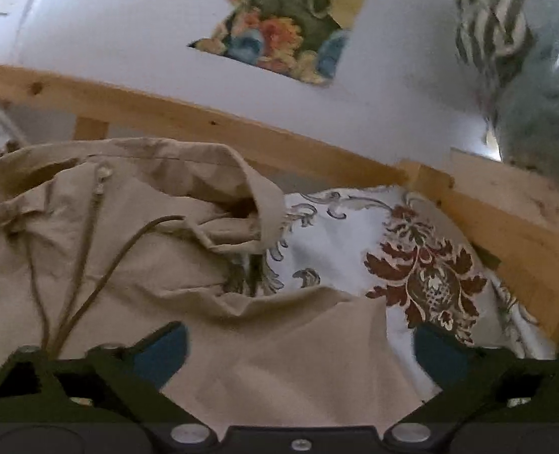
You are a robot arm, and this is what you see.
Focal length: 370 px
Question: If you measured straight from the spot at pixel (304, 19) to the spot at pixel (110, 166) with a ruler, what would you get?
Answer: 41.0 cm.

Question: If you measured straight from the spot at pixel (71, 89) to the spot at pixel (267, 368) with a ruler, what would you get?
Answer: 47.3 cm.

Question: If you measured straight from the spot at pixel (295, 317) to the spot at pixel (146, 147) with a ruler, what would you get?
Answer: 23.2 cm.

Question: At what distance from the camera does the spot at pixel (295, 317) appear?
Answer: 30.0 cm.

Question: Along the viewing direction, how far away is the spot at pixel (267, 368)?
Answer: 25.8 cm.

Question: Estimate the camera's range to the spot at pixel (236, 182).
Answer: 34.8 cm.

